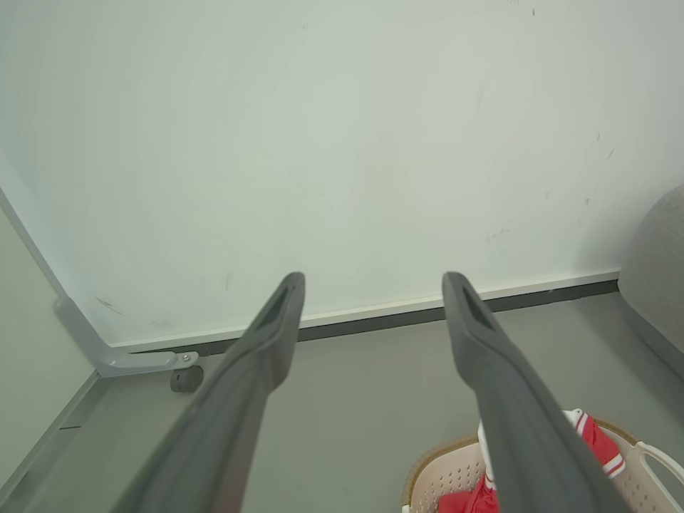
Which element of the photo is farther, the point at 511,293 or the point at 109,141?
the point at 511,293

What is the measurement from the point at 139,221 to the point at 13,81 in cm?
28.5

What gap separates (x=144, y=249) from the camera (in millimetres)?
723

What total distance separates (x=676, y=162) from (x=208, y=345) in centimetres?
108.9

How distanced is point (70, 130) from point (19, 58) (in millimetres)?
122

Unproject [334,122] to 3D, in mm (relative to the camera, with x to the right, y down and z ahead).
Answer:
(-10, -232, 612)

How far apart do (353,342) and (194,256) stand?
389 millimetres

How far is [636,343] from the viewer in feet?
2.090

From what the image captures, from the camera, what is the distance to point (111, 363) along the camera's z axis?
773 mm

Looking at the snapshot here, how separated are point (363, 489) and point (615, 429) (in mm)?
366

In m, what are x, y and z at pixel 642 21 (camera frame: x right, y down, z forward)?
(0.505, -0.401, 0.527)

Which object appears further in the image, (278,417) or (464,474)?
(278,417)

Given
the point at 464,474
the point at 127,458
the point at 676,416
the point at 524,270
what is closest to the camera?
the point at 464,474

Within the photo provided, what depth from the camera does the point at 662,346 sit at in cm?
53.4

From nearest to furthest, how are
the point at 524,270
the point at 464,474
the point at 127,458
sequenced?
the point at 464,474
the point at 127,458
the point at 524,270

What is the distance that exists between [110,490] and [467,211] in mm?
811

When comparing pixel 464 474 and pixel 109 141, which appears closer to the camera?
pixel 464 474

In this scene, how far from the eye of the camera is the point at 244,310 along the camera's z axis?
0.794m

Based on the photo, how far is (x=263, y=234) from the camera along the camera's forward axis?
710mm

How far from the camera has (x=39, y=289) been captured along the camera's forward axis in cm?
70.1

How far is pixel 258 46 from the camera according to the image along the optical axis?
0.561m

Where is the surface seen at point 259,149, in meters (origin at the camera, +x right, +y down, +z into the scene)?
(-0.143, -0.189, 0.635)

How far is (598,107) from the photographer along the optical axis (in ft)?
1.943
